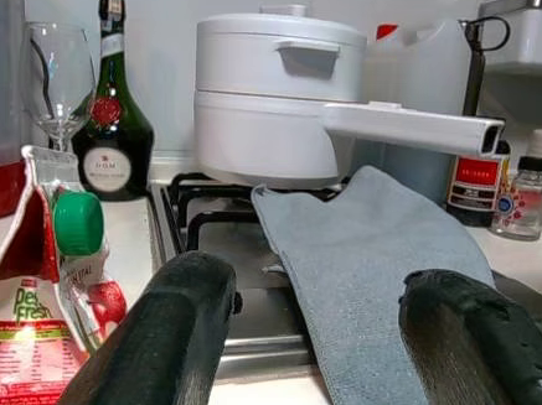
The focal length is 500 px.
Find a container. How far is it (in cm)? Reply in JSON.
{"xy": [251, 53], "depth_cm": 48.9}
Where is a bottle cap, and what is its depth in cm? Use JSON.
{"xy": [77, 214], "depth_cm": 20.6}
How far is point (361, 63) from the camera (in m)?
0.530
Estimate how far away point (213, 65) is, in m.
0.513
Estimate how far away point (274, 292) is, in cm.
33.1
